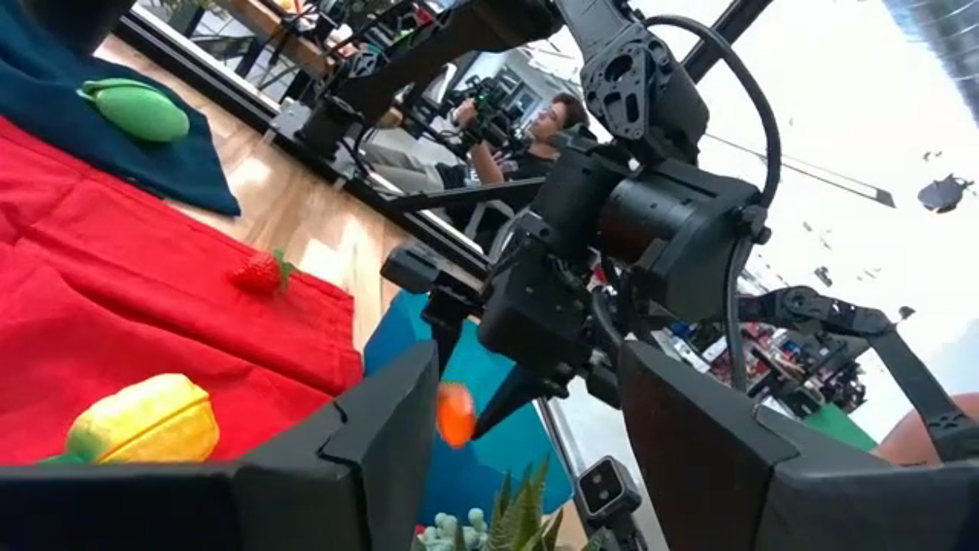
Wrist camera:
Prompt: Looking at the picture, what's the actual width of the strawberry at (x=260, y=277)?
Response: 3.6cm

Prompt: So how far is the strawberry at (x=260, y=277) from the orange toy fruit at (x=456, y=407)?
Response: 18.7cm

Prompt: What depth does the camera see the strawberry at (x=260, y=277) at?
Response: 38.8cm

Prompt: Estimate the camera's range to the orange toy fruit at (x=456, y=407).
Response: 34.1cm

